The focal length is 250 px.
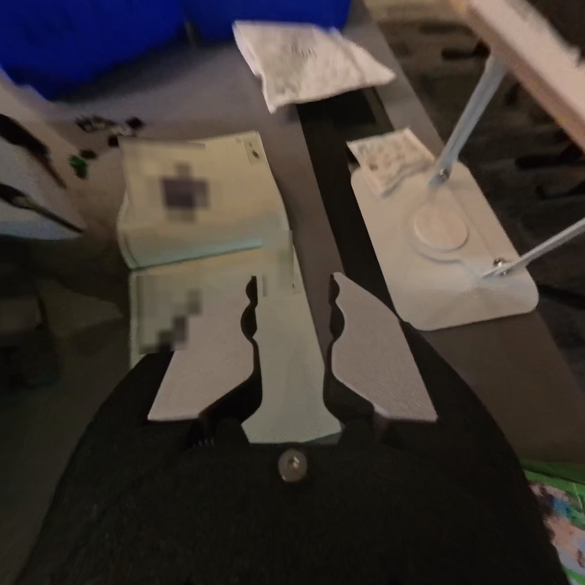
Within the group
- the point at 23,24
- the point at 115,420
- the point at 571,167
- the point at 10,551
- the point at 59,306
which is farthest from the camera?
the point at 571,167

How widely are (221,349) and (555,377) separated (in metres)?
0.335

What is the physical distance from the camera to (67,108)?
356mm

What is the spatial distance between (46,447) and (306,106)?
0.504 m

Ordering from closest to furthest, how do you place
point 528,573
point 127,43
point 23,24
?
point 528,573
point 23,24
point 127,43

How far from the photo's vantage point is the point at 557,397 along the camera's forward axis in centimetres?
23.7

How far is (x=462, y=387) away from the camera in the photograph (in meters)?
0.069

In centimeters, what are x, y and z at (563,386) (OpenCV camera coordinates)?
(26.6, 9.2, 24.1)

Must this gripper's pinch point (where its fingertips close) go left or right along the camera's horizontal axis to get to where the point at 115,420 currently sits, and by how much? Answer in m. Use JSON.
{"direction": "left", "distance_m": 0.044}

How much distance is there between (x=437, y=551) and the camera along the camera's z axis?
39mm

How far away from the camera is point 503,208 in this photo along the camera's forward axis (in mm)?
1227

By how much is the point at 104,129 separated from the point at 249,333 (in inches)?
16.56

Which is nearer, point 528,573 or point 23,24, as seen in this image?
point 528,573

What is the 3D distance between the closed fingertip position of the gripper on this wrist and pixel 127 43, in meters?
0.520

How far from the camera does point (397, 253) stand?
285 millimetres

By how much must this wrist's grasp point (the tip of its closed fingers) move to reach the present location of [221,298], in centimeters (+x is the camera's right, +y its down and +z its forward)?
(-7.4, 1.5, 11.2)

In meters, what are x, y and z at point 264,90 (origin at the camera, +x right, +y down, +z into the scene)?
(-0.038, -0.281, 0.341)

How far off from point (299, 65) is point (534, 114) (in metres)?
1.993

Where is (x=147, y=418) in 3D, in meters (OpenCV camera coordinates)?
(-0.036, 0.032, 0.062)

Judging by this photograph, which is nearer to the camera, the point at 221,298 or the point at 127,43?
the point at 221,298

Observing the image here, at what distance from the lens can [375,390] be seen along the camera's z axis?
6.8cm

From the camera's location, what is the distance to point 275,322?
0.250 metres

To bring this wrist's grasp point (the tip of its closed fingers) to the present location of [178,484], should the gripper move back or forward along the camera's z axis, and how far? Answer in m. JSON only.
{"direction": "back", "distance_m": 0.097}

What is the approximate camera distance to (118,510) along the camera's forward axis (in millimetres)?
43

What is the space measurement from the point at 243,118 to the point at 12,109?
32.8 cm

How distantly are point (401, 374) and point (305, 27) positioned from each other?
57.5cm

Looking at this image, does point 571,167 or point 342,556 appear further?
point 571,167
